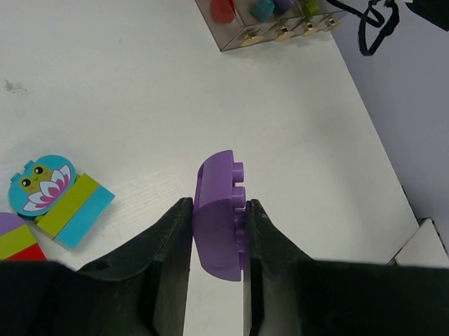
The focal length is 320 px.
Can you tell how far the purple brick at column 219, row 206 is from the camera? Depth: 12.5 centimetres.
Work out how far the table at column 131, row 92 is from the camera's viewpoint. Estimated at 39.3 centimetres.
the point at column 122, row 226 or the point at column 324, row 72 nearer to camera The point at column 122, row 226 is closer to the camera.
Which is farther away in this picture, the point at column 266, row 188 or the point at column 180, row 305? The point at column 266, row 188, I'd say.
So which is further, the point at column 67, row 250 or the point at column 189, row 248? The point at column 67, row 250.
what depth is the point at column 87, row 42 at 37.9 centimetres or so.
